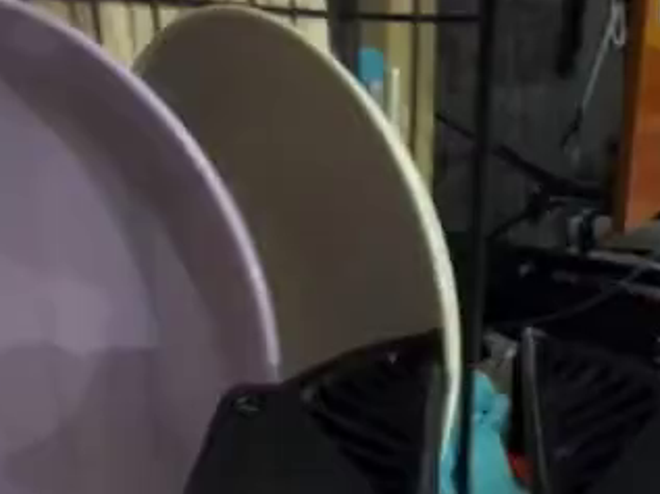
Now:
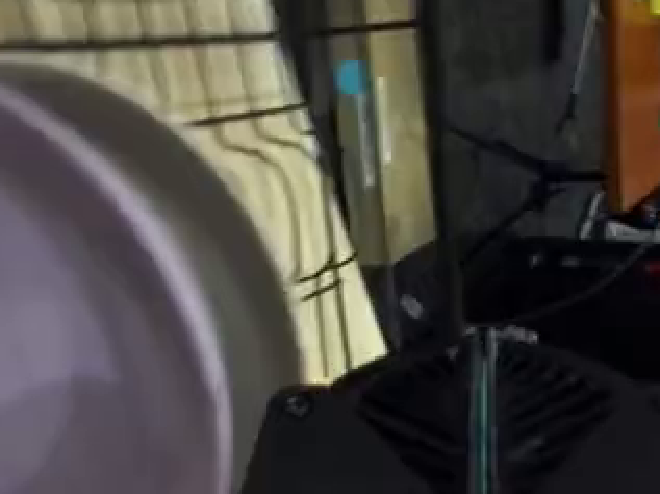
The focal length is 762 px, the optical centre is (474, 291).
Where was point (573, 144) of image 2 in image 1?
[575, 159]
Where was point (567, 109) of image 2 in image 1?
[573, 123]
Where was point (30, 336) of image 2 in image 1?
[65, 294]
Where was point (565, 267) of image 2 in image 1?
[554, 281]
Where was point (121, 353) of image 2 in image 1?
[162, 324]
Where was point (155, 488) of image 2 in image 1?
[177, 469]
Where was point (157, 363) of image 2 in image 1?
[201, 340]
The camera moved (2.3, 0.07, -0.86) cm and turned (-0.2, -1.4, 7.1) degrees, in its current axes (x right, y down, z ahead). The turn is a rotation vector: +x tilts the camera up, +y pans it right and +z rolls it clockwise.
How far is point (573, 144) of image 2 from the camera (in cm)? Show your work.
Match in image 1: (575, 159)
Lens distortion: small
Without the rotation = (575, 159) rotated by (0.2, 1.4, -7.1) degrees = (577, 143)
Disparity in x = 577 − 573 = 4 px, too small to triangulate
Estimated depth ≈ 452.4 cm
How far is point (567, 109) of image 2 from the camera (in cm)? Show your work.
Match in image 1: (573, 123)
Lens distortion: small
Without the rotation = (573, 123) rotated by (0.2, 1.4, -7.1) degrees = (570, 108)
Disparity in x = 570 − 567 = 3 px, too small to triangulate
Estimated depth ≈ 449.4 cm
